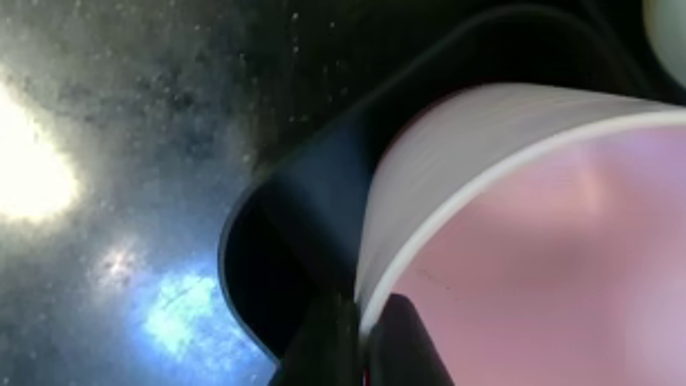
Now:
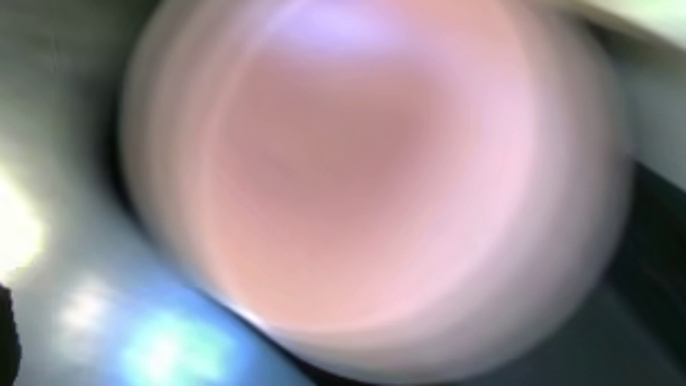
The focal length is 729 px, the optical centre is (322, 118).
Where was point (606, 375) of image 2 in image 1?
out of view
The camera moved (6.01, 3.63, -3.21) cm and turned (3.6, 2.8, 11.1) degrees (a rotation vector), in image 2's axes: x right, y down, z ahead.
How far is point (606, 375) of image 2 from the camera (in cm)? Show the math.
Match in image 1: out of view, so can't triangulate
Depth by eye ≈ 25.6 cm
